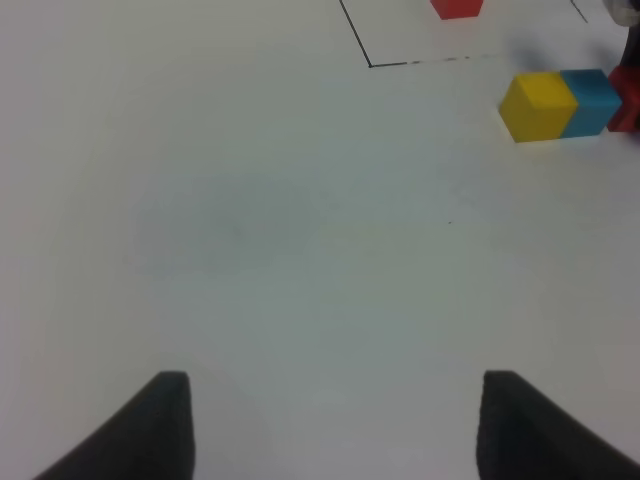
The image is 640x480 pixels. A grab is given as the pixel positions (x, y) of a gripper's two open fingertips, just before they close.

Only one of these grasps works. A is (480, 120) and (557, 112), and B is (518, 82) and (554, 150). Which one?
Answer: B

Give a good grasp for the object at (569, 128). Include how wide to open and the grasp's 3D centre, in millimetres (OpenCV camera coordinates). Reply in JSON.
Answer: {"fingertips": [[503, 88], [598, 141]], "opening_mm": 86, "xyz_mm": [186, -99, 494]}

